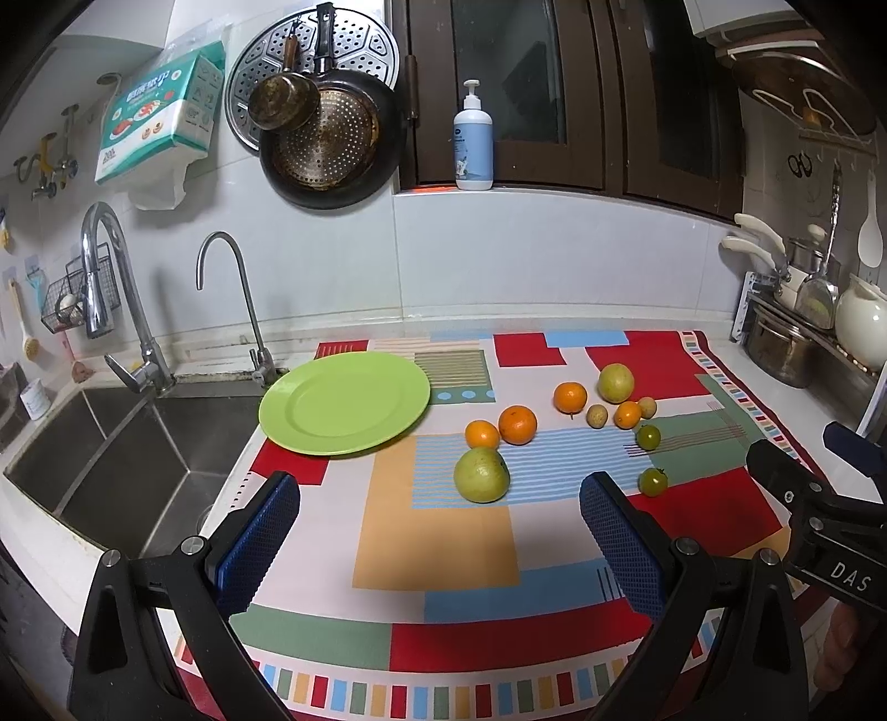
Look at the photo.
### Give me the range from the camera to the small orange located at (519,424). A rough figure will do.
337 mm.

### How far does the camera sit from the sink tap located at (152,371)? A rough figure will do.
470 mm.

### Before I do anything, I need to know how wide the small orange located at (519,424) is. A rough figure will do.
41 mm.

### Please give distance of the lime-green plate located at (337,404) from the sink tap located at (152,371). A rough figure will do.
413 mm.

